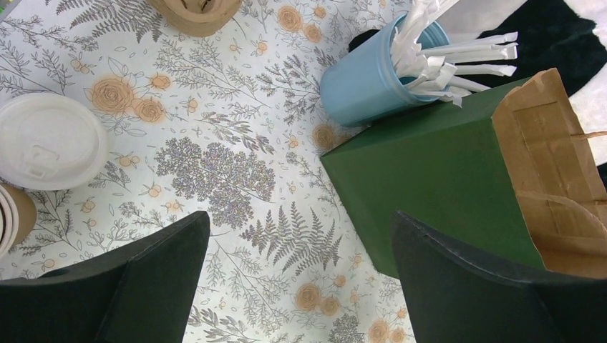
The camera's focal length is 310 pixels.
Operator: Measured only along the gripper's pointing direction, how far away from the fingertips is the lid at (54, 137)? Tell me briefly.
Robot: The lid at (54, 137): 135 millimeters.
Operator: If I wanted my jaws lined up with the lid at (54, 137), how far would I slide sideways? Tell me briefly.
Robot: Something like 241 millimeters to the left.
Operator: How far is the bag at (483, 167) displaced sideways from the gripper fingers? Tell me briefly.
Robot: 143 millimeters to the right, more or less.
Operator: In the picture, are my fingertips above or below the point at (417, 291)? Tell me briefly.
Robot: The fingertips appear above the point at (417, 291) in the picture.
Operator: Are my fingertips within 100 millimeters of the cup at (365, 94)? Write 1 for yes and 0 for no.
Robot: 0
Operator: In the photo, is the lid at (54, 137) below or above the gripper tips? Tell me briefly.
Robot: The lid at (54, 137) appears above the gripper tips in the photo.
